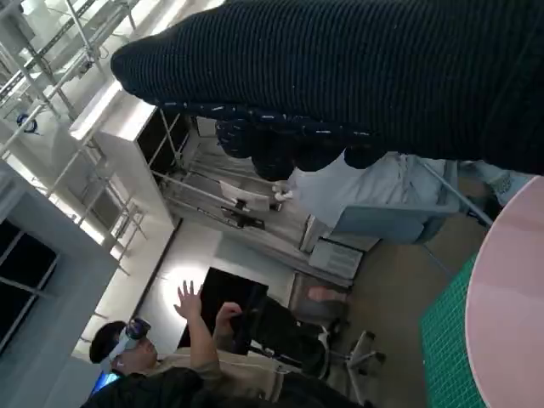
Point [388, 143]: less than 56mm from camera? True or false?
False
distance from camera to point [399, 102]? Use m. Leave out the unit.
0.07
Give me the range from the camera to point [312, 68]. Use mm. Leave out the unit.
72
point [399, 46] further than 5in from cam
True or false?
False
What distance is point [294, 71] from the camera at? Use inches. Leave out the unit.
3
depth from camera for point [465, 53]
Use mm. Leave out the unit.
60
